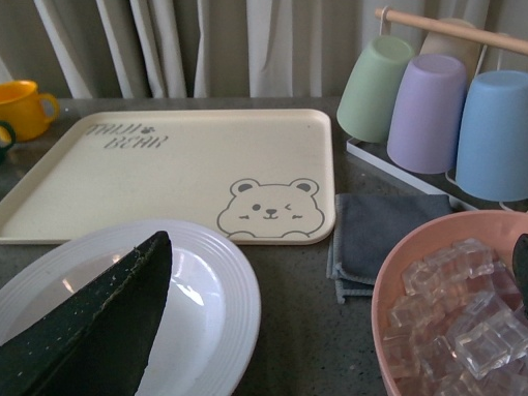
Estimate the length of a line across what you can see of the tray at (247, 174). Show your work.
Physical size ≈ 38.2 cm
Edges: (24, 176), (332, 176)
Size in the image = 332 − 24 = 308 px
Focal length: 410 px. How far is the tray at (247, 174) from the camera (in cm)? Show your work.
Distance = focal length × physical size / size in the image = 410 × 38.2 / 308 = 50.9 cm
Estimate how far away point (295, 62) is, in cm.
66.0
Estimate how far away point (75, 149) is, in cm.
57.2
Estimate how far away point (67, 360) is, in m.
0.063
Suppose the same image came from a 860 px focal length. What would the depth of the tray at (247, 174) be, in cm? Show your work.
Distance = focal length × physical size / size in the image = 860 × 38.2 / 308 = 106.7 cm
